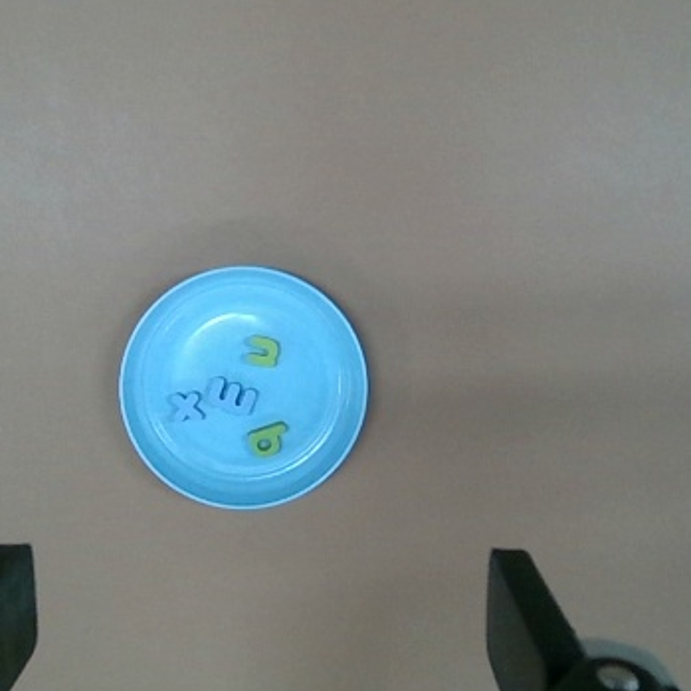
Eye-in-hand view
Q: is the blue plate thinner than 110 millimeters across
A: no
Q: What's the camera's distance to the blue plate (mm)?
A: 641 millimeters
